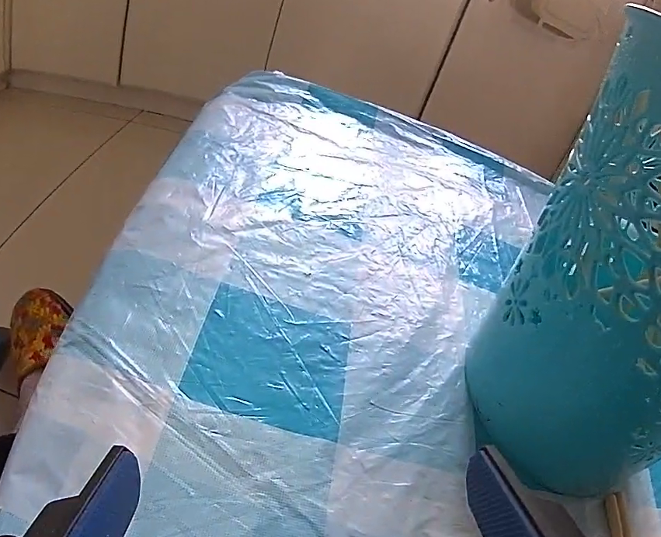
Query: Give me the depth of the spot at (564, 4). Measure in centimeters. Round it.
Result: about 74 cm
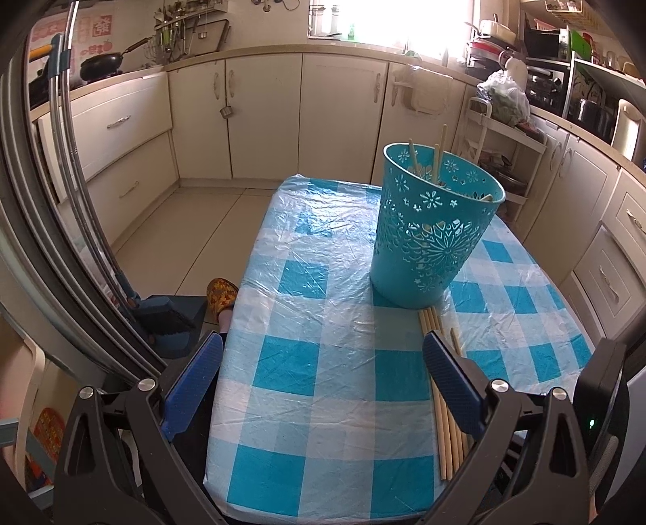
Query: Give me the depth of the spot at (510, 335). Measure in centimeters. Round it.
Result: about 25 cm
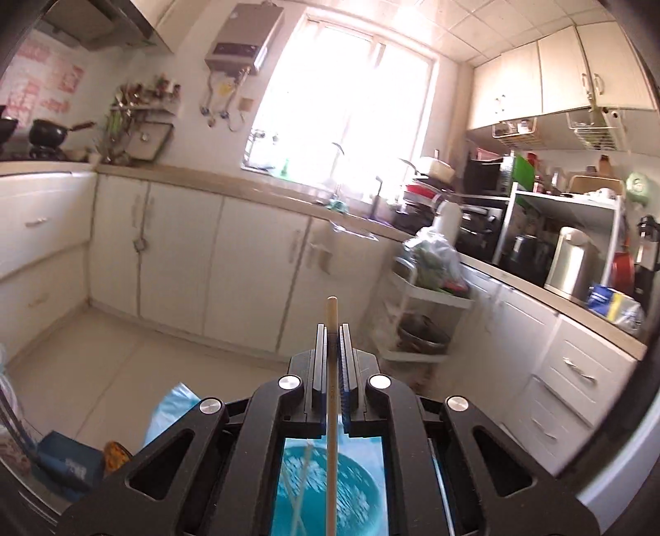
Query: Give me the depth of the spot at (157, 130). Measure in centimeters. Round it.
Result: about 114 cm
